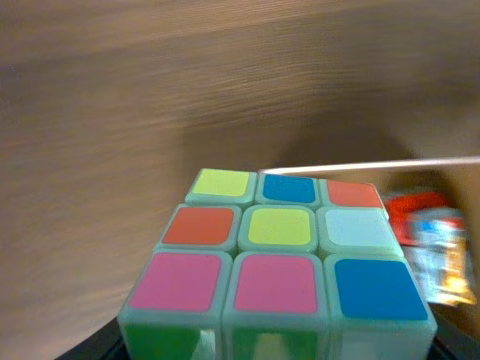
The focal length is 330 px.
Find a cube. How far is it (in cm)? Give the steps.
Position in the image: (275, 310)
Edges: (225, 306), (326, 306)
Size in pixels = 326 - 225 = 101 px
True size ≈ 1.8 cm
Distance from the camera = focal length · true size / size in pixels = 330 · 1.8 / 101 = 5.9 cm
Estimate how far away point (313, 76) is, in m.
0.348
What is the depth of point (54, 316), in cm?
31.7
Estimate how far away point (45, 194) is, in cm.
32.1
